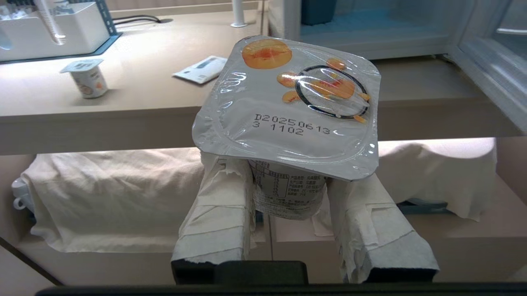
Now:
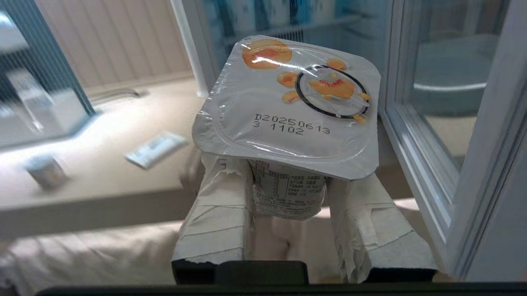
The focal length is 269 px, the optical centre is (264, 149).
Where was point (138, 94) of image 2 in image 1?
[161, 22]
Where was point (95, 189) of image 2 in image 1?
[147, 100]
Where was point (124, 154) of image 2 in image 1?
[168, 72]
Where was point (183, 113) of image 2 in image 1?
[222, 40]
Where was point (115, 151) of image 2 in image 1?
[156, 69]
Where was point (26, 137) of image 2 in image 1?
[45, 49]
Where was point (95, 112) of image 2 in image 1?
[117, 33]
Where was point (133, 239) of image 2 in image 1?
[160, 169]
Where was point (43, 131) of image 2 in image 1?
[65, 43]
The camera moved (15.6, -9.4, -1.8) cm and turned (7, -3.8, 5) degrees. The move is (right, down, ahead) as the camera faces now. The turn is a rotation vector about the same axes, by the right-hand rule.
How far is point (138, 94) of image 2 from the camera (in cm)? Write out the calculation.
In image 1: (161, 22)
Lens distortion: small
Without the rotation = (161, 22) rotated by (-7, 3.8, -5) degrees = (177, 70)
Parallax in x = 177 − 138 = 39 px
Pixels from centre = 177 − 264 = -87 px
Depth = (focal length × move right − pixels from centre × move ahead) ÷ parallax = (269 × 15.6 − (-87) × (-1.8)) ÷ 39 = (4196.4 − 156.6) ÷ 39 = 4039.8 ÷ 39 = 103.6 cm
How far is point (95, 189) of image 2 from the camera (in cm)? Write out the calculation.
In image 1: (147, 100)
Lens distortion: small
Without the rotation = (147, 100) rotated by (-7, 3.8, -5) degrees = (167, 143)
Parallax in x = 167 − 95 = 72 px
Pixels from centre = 167 − 264 = -97 px
Depth = (focal length × move right − pixels from centre × move ahead) ÷ parallax = (269 × 15.6 − (-97) × (-1.8)) ÷ 72 = (4196.4 − 174.6) ÷ 72 = 4021.8 ÷ 72 = 55.9 cm
